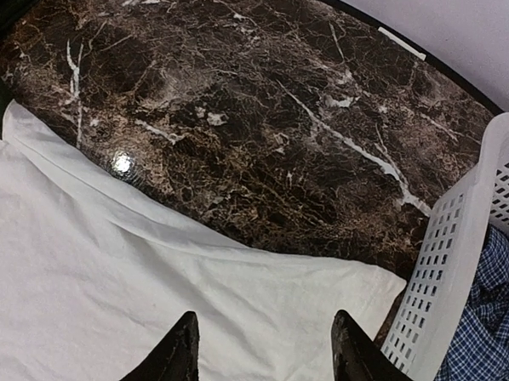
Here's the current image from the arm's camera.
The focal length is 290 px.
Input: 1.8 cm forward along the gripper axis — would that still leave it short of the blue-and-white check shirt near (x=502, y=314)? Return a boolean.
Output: True
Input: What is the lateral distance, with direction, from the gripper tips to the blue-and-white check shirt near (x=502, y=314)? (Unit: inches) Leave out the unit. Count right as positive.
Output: +7.5
